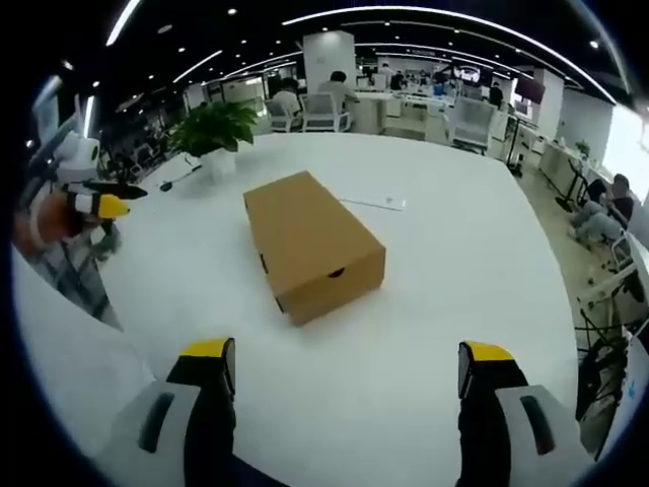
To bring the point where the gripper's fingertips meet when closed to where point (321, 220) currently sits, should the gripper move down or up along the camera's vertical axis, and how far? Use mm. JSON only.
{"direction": "up", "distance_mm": 96}

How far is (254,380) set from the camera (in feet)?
0.783

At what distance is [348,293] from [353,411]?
0.548ft

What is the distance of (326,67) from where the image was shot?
4006mm

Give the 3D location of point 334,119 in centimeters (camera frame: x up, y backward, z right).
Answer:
(154.6, -225.0, -5.5)

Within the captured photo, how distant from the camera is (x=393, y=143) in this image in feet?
2.731

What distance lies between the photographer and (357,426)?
7.60 inches

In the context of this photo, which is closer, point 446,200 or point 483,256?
point 483,256

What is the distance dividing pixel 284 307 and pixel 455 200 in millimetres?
504

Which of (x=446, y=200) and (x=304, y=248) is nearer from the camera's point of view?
(x=304, y=248)

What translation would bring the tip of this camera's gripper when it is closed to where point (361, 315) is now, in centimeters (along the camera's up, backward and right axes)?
(-4.7, -18.1, 2.3)

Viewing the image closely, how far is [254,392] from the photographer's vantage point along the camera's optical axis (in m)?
0.227

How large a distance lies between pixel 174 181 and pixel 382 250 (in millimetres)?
1128

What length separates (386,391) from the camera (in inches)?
8.85

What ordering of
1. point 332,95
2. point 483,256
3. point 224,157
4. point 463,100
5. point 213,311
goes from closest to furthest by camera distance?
1. point 213,311
2. point 483,256
3. point 224,157
4. point 463,100
5. point 332,95

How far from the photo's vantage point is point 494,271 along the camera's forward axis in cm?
33.7

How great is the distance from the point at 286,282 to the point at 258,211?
179 millimetres

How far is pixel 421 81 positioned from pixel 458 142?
3.993 metres

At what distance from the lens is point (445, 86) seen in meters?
3.822

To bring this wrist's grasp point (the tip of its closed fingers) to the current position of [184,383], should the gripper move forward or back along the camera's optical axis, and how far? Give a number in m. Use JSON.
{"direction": "back", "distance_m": 0.075}

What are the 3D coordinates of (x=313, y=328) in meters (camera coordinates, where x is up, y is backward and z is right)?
(-0.121, -0.298, -0.037)

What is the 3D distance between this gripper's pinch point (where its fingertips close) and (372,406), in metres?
0.171

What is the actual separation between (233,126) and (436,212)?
723 millimetres

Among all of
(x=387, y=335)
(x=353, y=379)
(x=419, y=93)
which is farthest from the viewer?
(x=419, y=93)

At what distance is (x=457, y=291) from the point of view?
319 mm

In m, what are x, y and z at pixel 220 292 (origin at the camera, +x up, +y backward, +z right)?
(-0.086, -0.349, -0.221)

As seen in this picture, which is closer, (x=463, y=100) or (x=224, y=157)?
(x=224, y=157)
